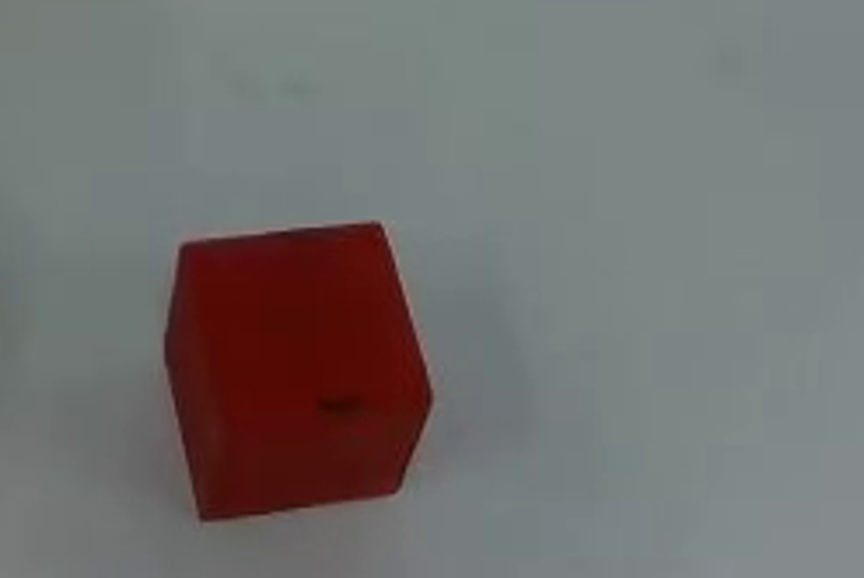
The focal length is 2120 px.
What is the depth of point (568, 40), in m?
0.616
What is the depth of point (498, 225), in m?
0.573
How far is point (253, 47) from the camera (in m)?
0.601
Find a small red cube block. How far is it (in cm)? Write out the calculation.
Location: (295, 355)
Edges: (277, 234), (315, 501)
Apparent size = sqrt((315 - 277)**2 + (501 - 234)**2) = 270 px
Real size ~ 6.4 cm
Distance from the camera = focal length * real size / apparent size = 2120 * 6.4 / 270 = 50.3 cm
